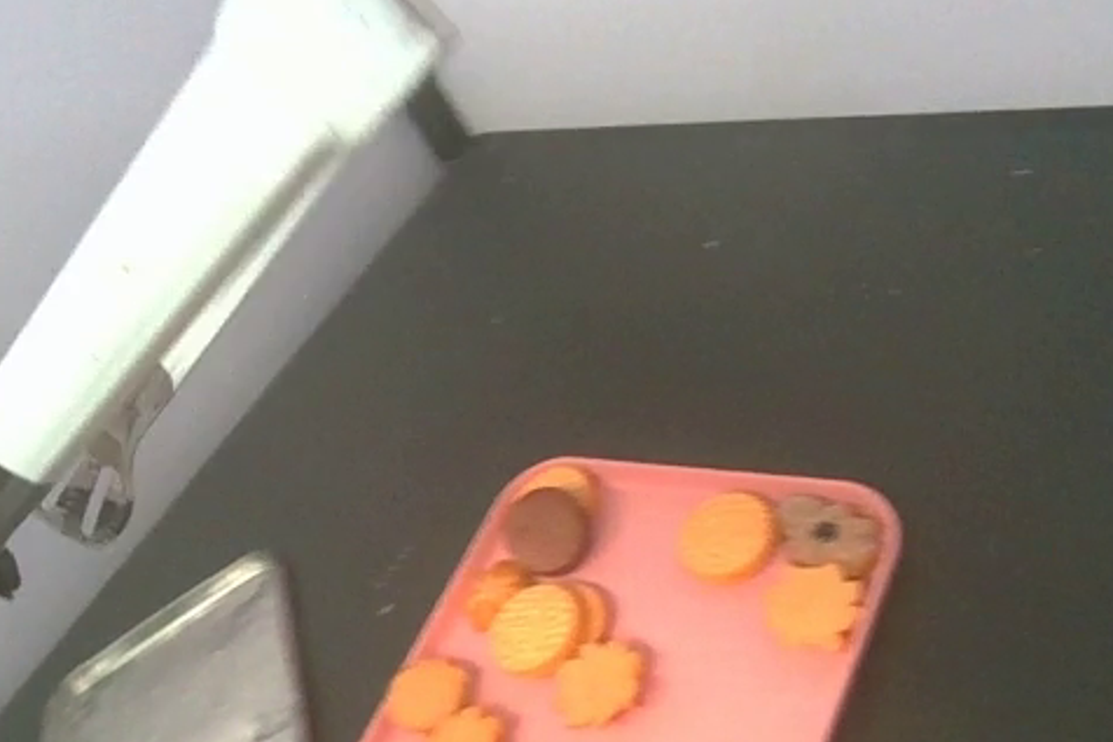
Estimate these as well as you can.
Prompt: Is the dark brown cookie near [543, 518] under 2.1 cm across?
Response: No

Prompt: left or right: which way does the orange cookie near [730, 532] go to reach the dark brown cookie near [543, 518]?
Response: Left

Prompt: Based on the image, is the orange cookie near [730, 532] less than 2 cm across?
Response: No

